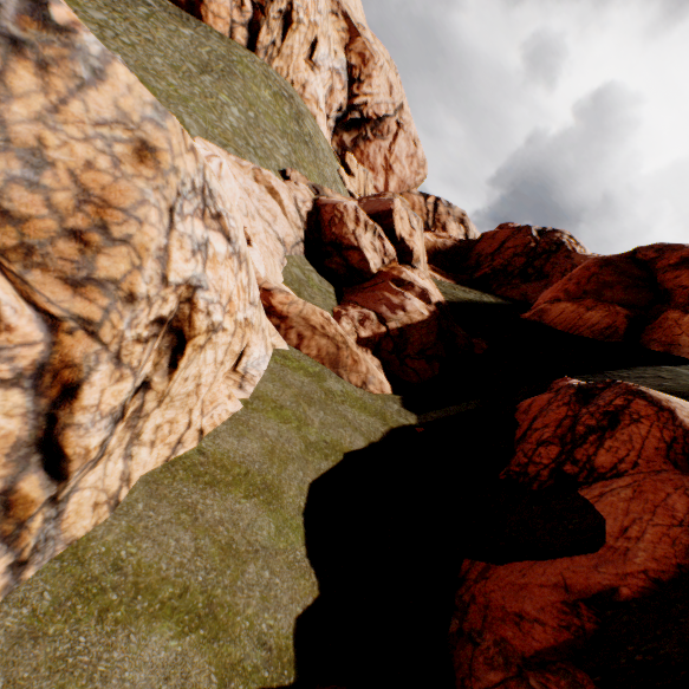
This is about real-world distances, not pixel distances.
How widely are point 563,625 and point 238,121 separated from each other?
31559mm

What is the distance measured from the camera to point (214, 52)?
3185 centimetres

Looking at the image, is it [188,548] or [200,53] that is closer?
[188,548]

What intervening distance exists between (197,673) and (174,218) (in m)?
7.61

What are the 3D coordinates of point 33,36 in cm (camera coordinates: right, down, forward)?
(-416, -411, 516)

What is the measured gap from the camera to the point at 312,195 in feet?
87.4

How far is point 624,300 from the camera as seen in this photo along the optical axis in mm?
24388

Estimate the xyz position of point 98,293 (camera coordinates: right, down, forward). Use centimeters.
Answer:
(-350, -72, 538)

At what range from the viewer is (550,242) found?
4395 cm

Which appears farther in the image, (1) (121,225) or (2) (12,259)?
(1) (121,225)

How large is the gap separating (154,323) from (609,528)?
11.2m

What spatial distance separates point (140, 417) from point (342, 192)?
41808mm

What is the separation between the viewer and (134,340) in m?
6.01

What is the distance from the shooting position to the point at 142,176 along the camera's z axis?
5976 millimetres

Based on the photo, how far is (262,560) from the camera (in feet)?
26.6

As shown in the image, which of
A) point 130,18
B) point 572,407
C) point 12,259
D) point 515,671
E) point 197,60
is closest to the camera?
point 12,259

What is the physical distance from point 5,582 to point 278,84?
4612cm

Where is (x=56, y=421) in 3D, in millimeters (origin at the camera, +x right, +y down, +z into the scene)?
(-4068, 1088, 5274)

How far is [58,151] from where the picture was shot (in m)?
5.27

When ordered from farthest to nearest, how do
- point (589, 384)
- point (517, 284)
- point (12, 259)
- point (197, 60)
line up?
1. point (517, 284)
2. point (197, 60)
3. point (589, 384)
4. point (12, 259)

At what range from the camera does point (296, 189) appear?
1009 inches

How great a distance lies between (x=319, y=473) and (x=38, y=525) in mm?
6787

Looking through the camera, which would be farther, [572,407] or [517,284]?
[517,284]
